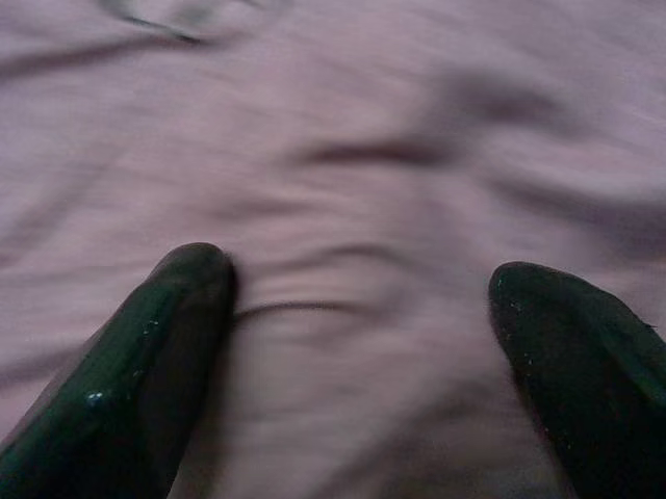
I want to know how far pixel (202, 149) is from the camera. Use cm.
11.3 centimeters
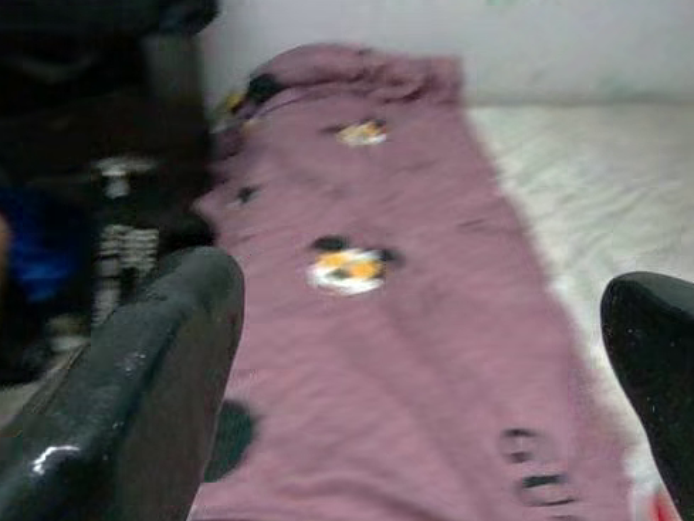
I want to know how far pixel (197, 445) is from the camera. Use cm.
8.3 centimeters
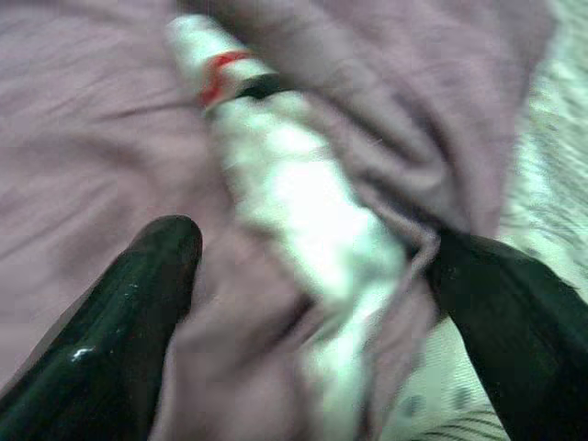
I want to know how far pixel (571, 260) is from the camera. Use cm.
16.1 centimeters
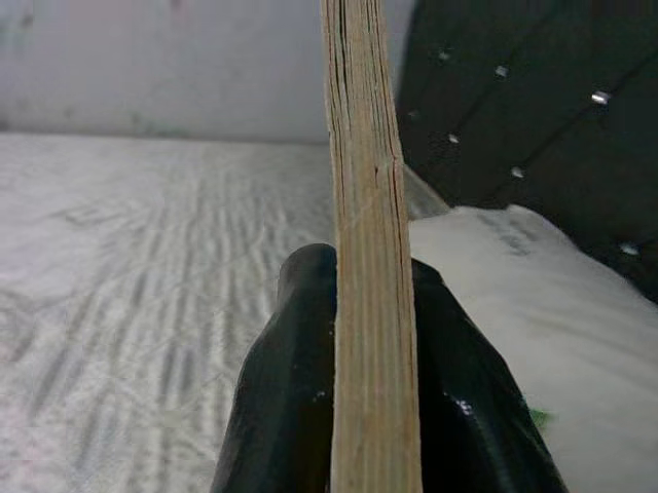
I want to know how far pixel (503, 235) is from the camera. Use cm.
64.3 centimeters
